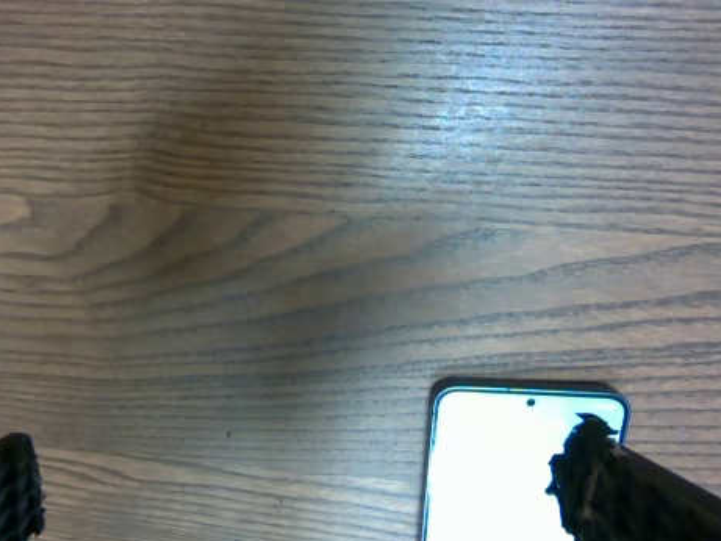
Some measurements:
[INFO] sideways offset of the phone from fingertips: right by 93 mm
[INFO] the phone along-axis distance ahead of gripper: 94 mm
